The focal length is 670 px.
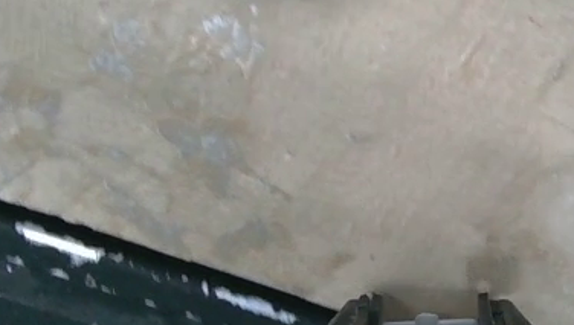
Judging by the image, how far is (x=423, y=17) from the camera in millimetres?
128

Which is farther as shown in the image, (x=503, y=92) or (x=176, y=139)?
(x=176, y=139)

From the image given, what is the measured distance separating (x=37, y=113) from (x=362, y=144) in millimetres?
69

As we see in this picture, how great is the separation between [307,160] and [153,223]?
0.039 m

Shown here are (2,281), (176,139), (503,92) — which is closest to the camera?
(503,92)

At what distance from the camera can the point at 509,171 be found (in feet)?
0.442

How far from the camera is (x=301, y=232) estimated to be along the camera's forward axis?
151 millimetres

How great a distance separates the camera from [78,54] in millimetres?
147

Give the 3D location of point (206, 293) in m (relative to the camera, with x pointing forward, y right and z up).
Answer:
(0.160, -0.018, -0.031)

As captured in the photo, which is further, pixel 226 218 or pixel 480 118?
pixel 226 218

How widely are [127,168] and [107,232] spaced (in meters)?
0.018

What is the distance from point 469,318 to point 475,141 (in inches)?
1.75

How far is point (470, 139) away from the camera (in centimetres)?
13.4

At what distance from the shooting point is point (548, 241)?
138 mm

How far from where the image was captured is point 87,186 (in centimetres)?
15.9

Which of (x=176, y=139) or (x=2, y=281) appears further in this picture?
(x=2, y=281)

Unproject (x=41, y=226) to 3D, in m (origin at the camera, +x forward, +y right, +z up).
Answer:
(0.164, -0.053, -0.015)

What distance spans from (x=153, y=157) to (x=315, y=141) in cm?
3.5

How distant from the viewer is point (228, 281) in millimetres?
160

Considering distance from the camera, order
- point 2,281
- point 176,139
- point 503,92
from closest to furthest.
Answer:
point 503,92 → point 176,139 → point 2,281

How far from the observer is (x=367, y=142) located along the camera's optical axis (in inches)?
5.51

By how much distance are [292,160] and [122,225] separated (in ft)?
0.141

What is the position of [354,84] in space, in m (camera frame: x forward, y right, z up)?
(0.136, 0.014, 0.016)
